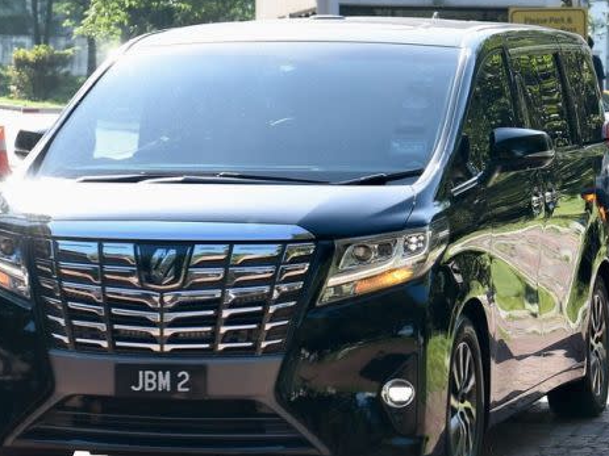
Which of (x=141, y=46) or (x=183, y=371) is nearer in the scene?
(x=183, y=371)

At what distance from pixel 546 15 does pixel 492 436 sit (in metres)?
17.3

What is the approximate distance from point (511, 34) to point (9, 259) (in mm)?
2836

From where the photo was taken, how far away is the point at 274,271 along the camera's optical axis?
715 cm

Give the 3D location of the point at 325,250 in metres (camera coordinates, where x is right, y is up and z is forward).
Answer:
(0.07, -0.08, 7.17)

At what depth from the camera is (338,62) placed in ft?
27.9

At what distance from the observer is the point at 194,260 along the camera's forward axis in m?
7.16

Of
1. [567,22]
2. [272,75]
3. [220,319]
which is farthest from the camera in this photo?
[567,22]

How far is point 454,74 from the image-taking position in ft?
27.6

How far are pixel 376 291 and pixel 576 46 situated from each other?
369 centimetres

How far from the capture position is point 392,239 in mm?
7299

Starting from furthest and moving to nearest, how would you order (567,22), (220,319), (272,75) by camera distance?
(567,22), (272,75), (220,319)

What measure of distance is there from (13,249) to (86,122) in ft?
3.40

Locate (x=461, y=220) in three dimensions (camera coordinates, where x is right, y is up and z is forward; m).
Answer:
(0.58, 0.03, 7.75)

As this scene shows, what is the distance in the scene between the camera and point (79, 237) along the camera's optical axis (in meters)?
7.31

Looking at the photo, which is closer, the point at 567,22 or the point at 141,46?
the point at 141,46

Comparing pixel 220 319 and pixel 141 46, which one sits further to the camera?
pixel 141 46

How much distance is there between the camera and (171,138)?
8.18m

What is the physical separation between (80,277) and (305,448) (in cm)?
99

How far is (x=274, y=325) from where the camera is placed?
23.4 ft

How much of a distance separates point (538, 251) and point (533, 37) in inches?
50.9

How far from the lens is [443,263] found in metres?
7.47

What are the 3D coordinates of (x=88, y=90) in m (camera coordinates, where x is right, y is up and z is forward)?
(-0.90, 0.57, 8.62)
